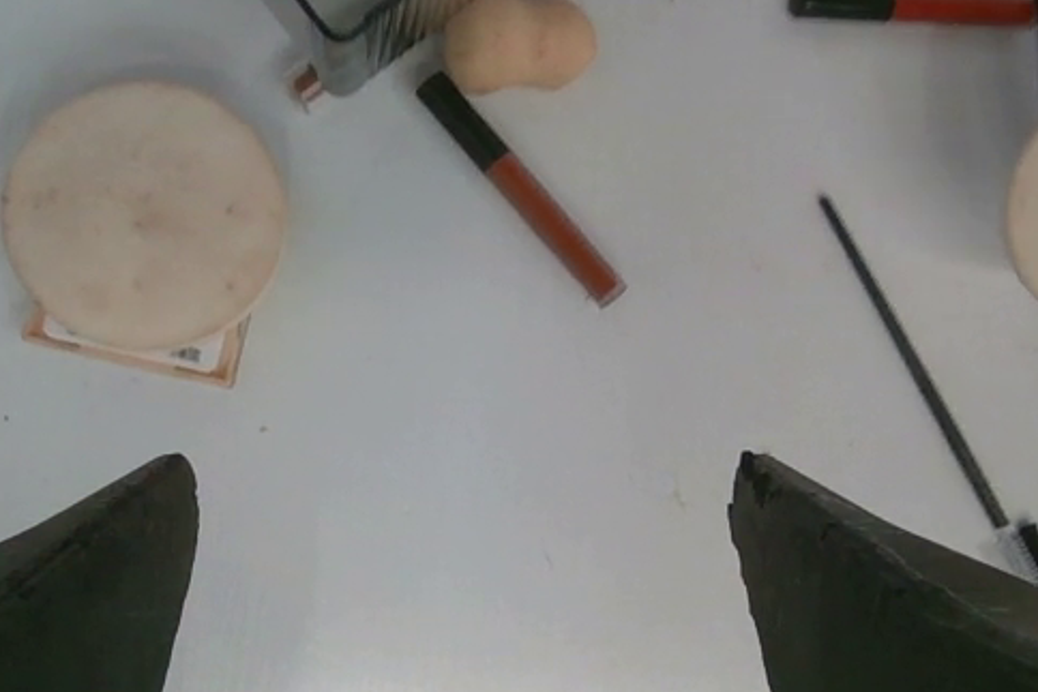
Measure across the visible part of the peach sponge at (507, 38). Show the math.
Actual span ≈ 5.5 cm
Endpoints: (441, 44), (595, 31)
Apparent span = sqrt((595 - 441)^2 + (44 - 31)^2) = 155 px
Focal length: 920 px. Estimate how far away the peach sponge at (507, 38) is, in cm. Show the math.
Depth = focal length * actual span / apparent span = 920 * 5.5 / 155 = 32.6 cm
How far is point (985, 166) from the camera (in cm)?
37.2
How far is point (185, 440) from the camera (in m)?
0.321
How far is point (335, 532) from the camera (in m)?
0.327
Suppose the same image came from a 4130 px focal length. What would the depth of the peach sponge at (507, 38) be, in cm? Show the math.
Depth = focal length * actual span / apparent span = 4130 * 5.5 / 155 = 146.5 cm
